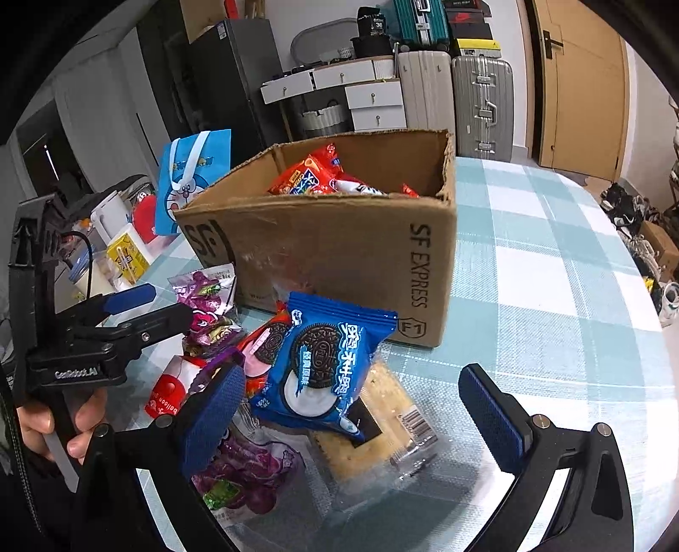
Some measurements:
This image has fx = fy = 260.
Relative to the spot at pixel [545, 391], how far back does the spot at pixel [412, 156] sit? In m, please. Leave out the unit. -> 0.095
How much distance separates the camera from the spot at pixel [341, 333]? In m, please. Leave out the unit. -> 0.140
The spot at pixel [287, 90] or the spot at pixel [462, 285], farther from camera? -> spot at pixel [287, 90]
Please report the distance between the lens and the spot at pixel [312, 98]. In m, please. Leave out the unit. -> 1.970
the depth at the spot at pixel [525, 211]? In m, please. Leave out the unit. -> 0.283
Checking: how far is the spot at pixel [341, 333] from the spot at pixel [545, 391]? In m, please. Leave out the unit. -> 0.151
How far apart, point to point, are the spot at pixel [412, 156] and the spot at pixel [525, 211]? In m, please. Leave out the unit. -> 0.182
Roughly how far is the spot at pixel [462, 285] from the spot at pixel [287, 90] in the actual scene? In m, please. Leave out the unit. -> 2.438
